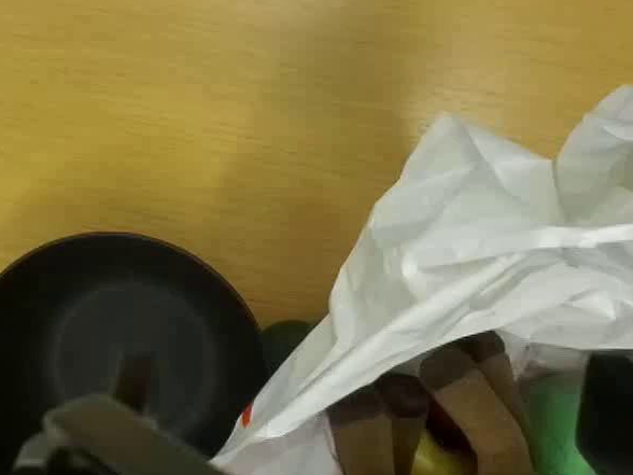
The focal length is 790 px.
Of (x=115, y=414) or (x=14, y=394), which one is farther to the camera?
(x=14, y=394)

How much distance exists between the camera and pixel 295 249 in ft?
1.542

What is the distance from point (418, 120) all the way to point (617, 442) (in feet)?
1.079

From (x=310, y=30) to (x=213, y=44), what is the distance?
5.6 centimetres

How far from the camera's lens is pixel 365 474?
16.35 inches

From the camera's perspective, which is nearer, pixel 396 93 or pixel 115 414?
pixel 115 414

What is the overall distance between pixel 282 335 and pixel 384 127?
135 millimetres

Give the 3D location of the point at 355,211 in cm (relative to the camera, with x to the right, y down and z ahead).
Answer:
(2.2, -1.5, 47.0)

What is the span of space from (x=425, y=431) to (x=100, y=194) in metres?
0.234

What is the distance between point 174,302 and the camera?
0.466 m

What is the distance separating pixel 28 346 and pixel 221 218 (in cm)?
13.8

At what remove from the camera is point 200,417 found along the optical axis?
471mm

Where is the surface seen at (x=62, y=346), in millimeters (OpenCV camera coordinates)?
(-155, 66, 466)

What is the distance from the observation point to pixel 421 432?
44.2cm

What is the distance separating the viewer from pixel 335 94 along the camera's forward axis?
463mm

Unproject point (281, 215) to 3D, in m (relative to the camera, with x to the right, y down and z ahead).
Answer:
(-0.021, -0.013, 0.468)

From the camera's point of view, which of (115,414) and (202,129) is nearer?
(115,414)

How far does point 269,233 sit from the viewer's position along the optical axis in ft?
1.537

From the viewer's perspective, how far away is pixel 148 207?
46.4 cm

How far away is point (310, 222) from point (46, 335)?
0.172 m

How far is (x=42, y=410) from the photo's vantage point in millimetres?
458
